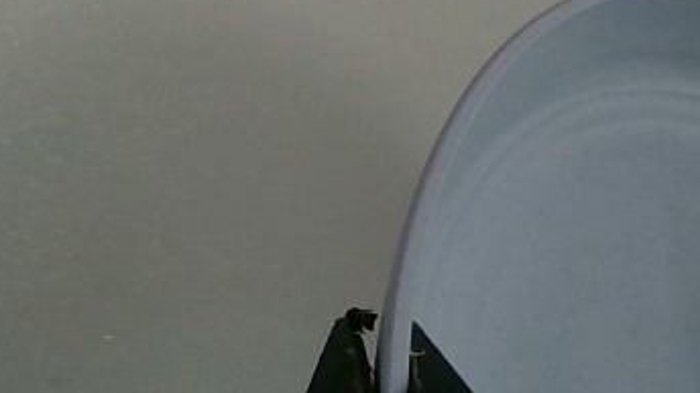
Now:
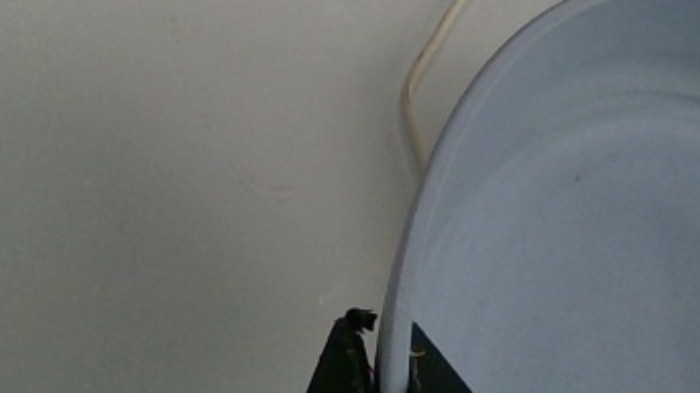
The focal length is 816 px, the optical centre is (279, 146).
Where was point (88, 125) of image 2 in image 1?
[365, 67]
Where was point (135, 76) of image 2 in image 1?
[410, 9]
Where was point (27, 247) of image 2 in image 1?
[311, 219]
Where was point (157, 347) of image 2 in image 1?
hidden
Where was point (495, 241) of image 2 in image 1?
moved
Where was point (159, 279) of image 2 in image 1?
hidden
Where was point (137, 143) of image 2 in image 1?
[420, 92]
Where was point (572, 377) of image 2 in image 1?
moved
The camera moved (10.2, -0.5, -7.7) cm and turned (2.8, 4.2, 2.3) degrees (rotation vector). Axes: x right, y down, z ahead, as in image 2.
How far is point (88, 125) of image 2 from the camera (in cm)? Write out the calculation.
In image 1: (365, 67)
Lens distortion: small
With the camera's turn undone = (365, 67) rotated by (-2.8, -4.2, -2.3) degrees = (302, 105)
Disparity in x = 302 - 88 = 214 px
Pixels from centre = 302 - 279 = 23 px
Depth = (focal length * move right - pixels from centre * move ahead) / disparity = (816 * 10.2 - 23 * (-7.7)) / 214 = (8323.2 - (-177.1)) / 214 = 8500.3 / 214 = 39.7 cm
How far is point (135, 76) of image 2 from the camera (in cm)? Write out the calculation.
In image 1: (410, 9)
Lens distortion: small
With the camera's turn undone = (410, 9) rotated by (-2.8, -4.2, -2.3) degrees = (344, 47)
Disparity in x = 344 - 135 = 209 px
Pixels from centre = 344 - 279 = 65 px
Depth = (focal length * move right - pixels from centre * move ahead) / disparity = (816 * 10.2 - 65 * (-7.7)) / 209 = (8323.2 - (-500.5)) / 209 = 8823.7 / 209 = 42.2 cm
